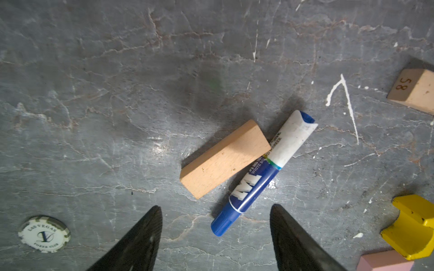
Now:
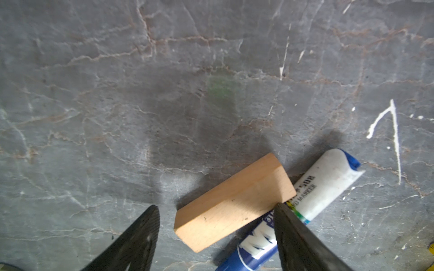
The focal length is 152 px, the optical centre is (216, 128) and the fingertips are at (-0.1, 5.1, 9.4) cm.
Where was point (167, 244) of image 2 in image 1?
[175, 198]
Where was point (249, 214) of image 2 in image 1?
[236, 165]
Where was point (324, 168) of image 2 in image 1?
[287, 125]
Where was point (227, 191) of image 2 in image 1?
[218, 148]
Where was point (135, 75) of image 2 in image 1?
[148, 62]
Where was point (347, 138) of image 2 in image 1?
[310, 106]
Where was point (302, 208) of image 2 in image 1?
[272, 156]
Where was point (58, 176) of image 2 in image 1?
[92, 141]
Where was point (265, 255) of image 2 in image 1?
[249, 198]
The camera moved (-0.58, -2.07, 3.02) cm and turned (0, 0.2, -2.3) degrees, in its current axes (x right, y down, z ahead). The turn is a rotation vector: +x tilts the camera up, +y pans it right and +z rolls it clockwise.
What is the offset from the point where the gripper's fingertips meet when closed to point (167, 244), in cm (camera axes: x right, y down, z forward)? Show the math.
In image 1: (175, 198)
Lens distortion: small
With the camera's turn undone = (175, 198) rotated by (0, -0.2, 2.3) degrees = (172, 196)
Shift in y = 196 - 244 = -48 px
Pixels from centre = 196 - 128 = 68 px
Depth = (focal length · move down - pixels from centre · move ahead) / shift = (152 · (-2.07) - 68 · 3.02) / (-48) = (-314.64 - 205.36) / (-48) = -520 / (-48) = 10.8 cm
Right of the camera ≈ -3.5 cm
Down from the camera ≈ 7.7 cm
Offset = (right, down, depth) - fingertips = (-3.5, 7.7, 10.8) - (-0.1, 5.1, 9.4) = (-3.4, 2.6, 1.4) cm
Between the fingers? no
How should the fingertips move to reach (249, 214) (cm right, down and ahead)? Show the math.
In image 1: (236, 165)
Lens distortion: small
With the camera's turn undone = (236, 165) rotated by (0, -0.2, 2.3) degrees = (234, 166)
Shift in y = 166 - 214 = -48 px
Pixels from centre = 166 - 128 = 38 px
Depth = (focal length · move down - pixels from centre · move ahead) / shift = (152 · (-2.07) - 38 · 3.02) / (-48) = (-314.64 - 114.76) / (-48) = -429.4 / (-48) = 8.9 cm
Right of the camera ≈ 2.0 cm
Down from the camera ≈ 4.8 cm
Offset = (right, down, depth) - fingertips = (2.0, 4.8, 8.9) - (-0.1, 5.1, 9.4) = (2.1, -0.3, -0.5) cm
Between the fingers? maybe
